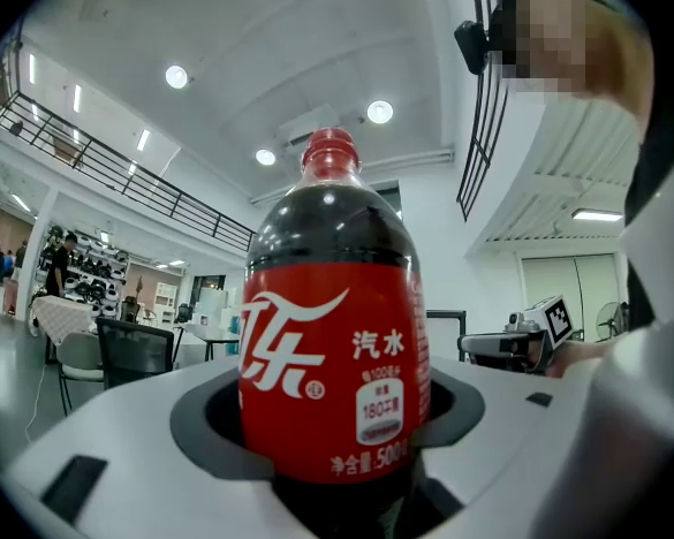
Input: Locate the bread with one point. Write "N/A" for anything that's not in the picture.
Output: N/A
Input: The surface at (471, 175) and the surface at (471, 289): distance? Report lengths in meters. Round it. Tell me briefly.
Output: About 2.1 m.
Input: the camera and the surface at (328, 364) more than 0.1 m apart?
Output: No
